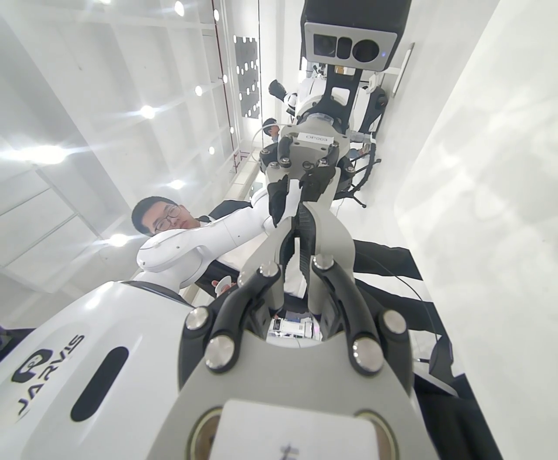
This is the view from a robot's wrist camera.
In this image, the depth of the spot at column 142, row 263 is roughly 415 mm.
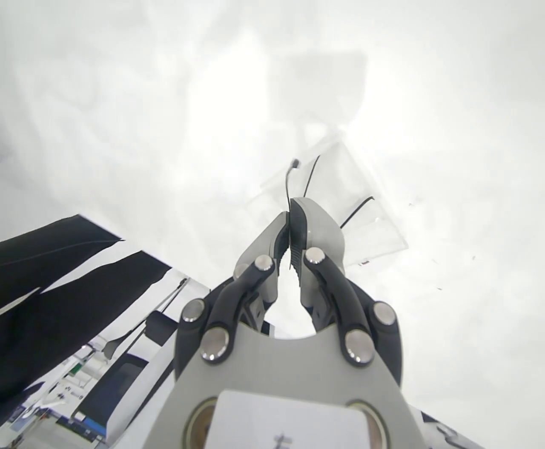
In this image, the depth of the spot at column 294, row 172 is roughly 169 mm.
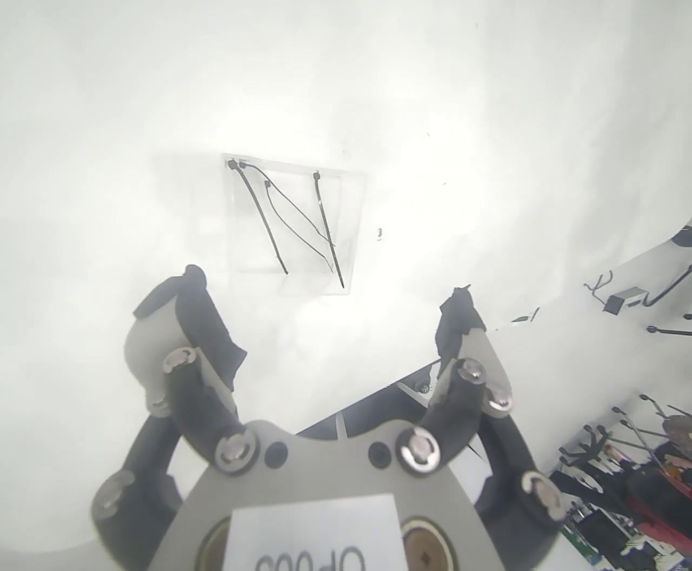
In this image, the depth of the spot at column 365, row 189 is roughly 212 mm.
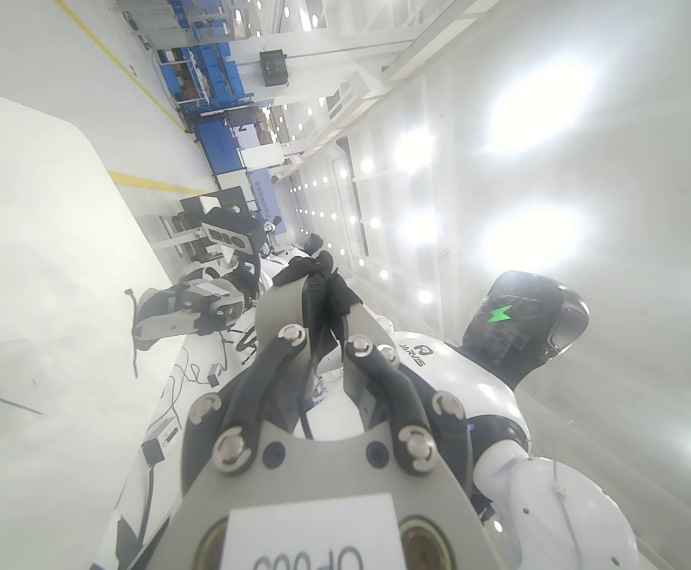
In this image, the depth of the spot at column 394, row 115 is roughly 4489 mm.
